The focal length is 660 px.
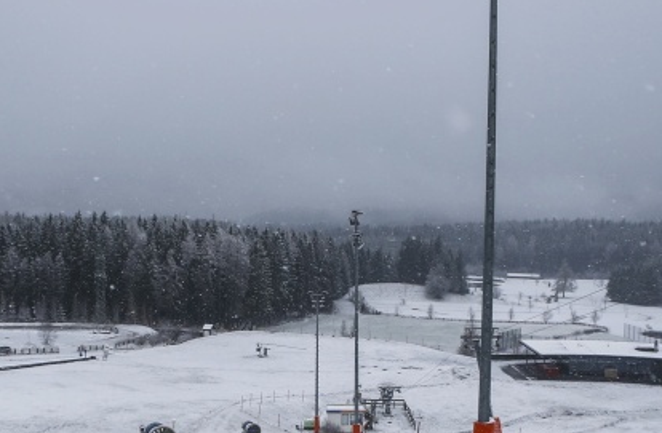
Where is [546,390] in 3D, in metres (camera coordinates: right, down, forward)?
(16.85, 14.16, 55.14)

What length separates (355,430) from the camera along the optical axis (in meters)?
24.7

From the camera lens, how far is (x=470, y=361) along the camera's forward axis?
236ft

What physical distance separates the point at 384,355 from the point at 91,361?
32.0 m

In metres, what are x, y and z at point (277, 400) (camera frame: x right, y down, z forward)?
(-3.98, 13.28, 46.60)

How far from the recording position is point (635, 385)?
2377 inches

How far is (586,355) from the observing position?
6468 cm

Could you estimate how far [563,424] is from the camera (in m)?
41.0

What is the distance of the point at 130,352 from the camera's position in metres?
71.7

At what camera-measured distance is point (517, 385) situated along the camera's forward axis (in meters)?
56.6

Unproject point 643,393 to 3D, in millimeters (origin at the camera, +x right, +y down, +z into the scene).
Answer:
(24286, 14276, 55549)

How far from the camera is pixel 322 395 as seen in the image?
49039 millimetres

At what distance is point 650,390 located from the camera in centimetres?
5760
